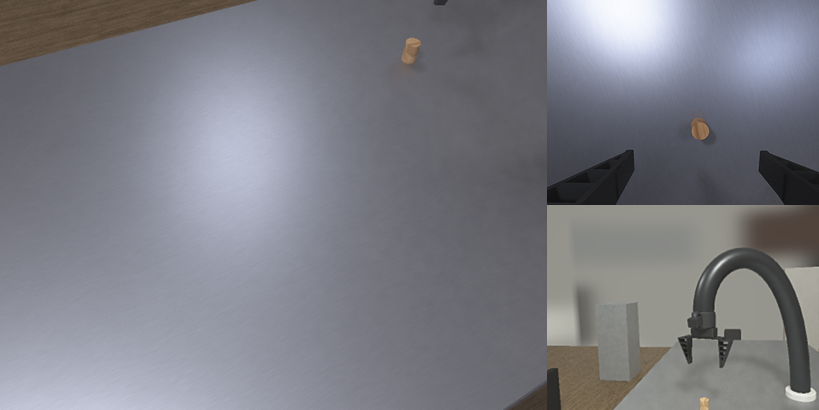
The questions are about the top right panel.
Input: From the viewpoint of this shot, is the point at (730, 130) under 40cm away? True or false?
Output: true
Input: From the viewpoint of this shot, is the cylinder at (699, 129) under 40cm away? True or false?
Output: true
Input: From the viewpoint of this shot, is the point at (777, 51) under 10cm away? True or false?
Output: false
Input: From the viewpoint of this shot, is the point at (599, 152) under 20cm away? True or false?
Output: false
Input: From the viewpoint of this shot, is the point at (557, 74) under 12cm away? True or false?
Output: false
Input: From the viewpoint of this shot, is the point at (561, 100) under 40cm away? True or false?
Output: true
